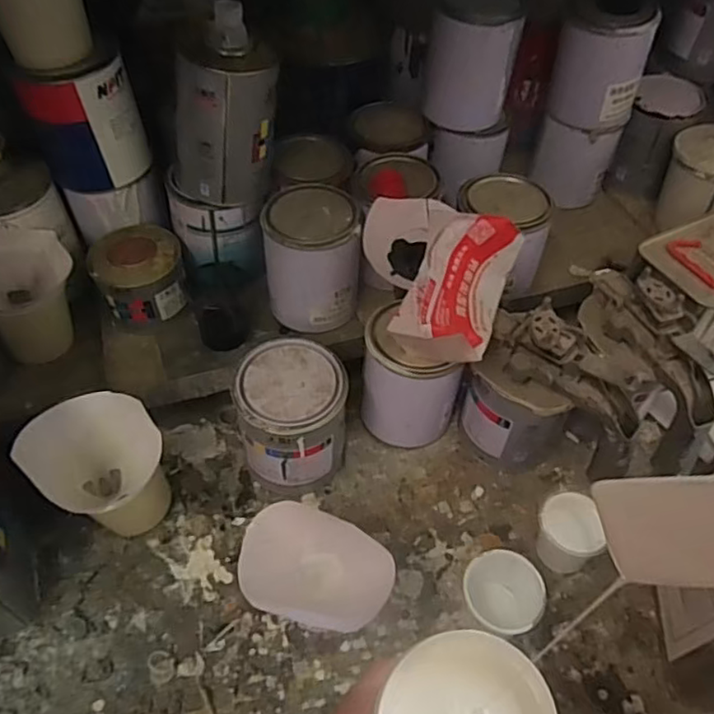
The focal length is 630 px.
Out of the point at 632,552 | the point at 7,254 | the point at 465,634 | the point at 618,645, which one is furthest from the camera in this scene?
the point at 7,254

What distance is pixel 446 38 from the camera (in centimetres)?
70.6

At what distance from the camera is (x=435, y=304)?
0.567 m

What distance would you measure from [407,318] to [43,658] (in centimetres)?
44.3

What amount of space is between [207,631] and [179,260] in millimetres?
378

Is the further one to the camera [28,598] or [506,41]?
[506,41]

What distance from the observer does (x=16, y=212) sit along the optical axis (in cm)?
65.8

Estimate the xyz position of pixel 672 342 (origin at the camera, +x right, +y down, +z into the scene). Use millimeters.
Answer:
(301, -14, 601)

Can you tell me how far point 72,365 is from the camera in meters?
0.706

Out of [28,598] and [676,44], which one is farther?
[676,44]

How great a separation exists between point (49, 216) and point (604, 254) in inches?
26.63

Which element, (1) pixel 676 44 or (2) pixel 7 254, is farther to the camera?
(1) pixel 676 44

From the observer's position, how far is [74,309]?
71.5 centimetres

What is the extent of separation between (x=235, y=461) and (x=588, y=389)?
372 mm

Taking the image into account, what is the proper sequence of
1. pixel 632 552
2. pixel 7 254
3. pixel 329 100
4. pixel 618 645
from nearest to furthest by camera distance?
1. pixel 632 552
2. pixel 618 645
3. pixel 7 254
4. pixel 329 100

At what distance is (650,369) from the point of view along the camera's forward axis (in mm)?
612

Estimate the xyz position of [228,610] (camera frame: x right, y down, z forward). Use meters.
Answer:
(-0.120, 0.237, 0.599)

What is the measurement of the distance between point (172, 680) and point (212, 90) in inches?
20.80

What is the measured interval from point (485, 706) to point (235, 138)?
20.50 inches

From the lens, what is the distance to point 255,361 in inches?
24.05

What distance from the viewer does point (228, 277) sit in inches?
27.97

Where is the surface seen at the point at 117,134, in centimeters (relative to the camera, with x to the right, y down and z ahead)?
(-24.5, -22.7, 64.3)

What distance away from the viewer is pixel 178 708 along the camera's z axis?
0.549 m
